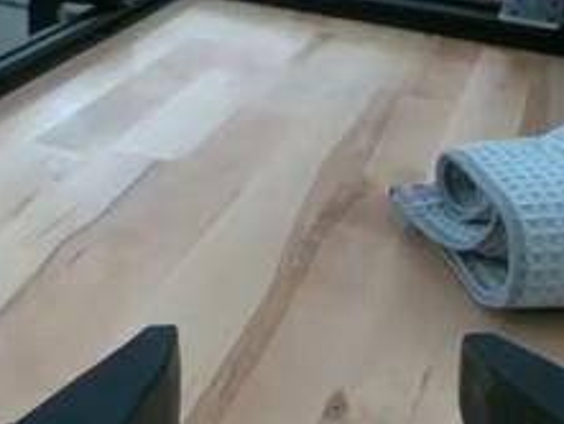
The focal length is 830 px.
[request] What is the true 3D distance from the surface at (498, 318) to the surface at (131, 404)?
A. 312 mm
B. 174 mm
[reply] A
[request] How far from the surface at (253, 111) is the surface at (82, 226)?
A. 239 mm
B. 154 mm
C. 64 mm
D. 99 mm
[reply] B
[request] Given 310 mm, is the surface at (82, 226) nearer the camera than that?
A. No
B. Yes
[reply] A
[request] Can you measure the surface at (256, 335) to the surface at (200, 259)?
A. 108 mm
B. 194 mm
C. 60 mm
D. 33 mm
[reply] C
